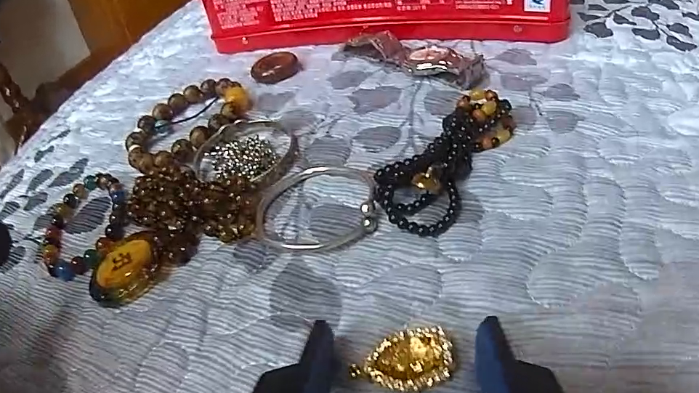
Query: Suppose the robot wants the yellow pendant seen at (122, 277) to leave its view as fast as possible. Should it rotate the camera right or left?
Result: Right
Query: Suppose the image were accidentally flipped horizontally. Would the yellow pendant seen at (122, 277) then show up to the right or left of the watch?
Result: Right
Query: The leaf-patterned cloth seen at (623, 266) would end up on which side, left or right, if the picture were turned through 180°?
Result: Left
